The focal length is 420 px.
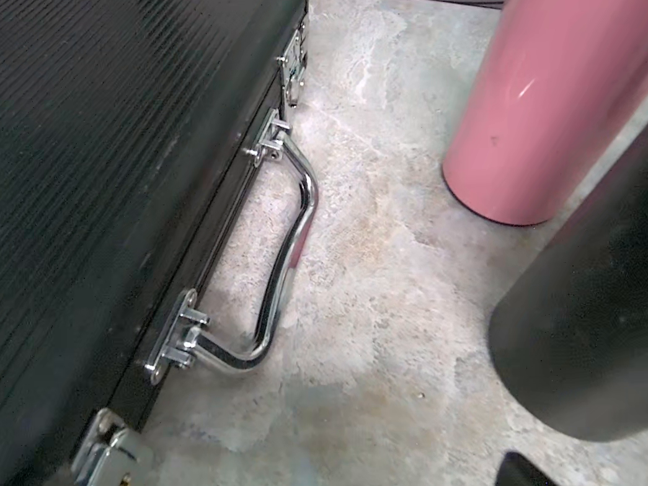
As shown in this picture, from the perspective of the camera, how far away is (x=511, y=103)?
7.22 inches

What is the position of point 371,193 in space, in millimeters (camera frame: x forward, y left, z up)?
(234, -25, 26)

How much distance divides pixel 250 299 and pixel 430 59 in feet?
0.707

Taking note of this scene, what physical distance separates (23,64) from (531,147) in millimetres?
235

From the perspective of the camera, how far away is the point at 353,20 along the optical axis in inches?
12.97

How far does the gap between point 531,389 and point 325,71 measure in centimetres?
22.1

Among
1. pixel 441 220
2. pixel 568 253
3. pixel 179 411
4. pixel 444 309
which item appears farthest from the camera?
pixel 441 220

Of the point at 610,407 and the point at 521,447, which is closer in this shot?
the point at 610,407

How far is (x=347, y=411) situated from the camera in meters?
0.173

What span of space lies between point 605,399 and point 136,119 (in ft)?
0.638

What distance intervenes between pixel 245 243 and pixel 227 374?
62 mm

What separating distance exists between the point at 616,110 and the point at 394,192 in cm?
10.0

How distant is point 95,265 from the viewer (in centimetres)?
12.9

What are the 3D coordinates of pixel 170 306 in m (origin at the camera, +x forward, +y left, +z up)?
(0.150, 0.057, -0.022)

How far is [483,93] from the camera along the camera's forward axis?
0.644 ft

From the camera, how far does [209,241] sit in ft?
0.564

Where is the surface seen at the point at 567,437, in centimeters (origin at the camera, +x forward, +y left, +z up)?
(17.5, -9.4, -7.1)

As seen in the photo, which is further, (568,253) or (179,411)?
(179,411)

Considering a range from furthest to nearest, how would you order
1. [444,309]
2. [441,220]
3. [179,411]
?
1. [441,220]
2. [444,309]
3. [179,411]

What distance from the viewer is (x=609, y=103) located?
16.9 centimetres

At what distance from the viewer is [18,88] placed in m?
0.172

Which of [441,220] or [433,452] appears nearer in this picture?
[433,452]

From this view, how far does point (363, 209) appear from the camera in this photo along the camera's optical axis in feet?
0.748
